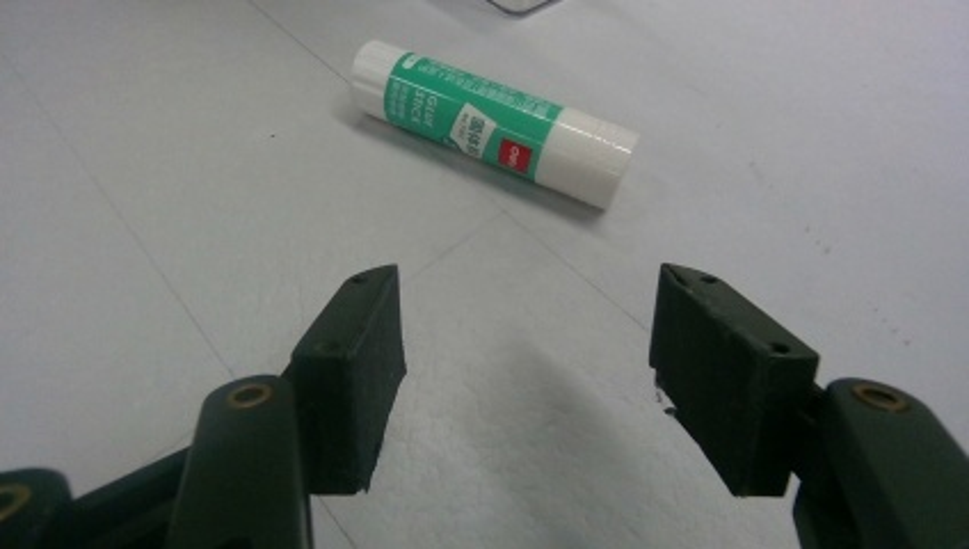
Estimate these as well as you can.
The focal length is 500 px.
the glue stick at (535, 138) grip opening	2.4 centimetres
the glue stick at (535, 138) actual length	9.5 centimetres
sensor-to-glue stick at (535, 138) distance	15.2 centimetres
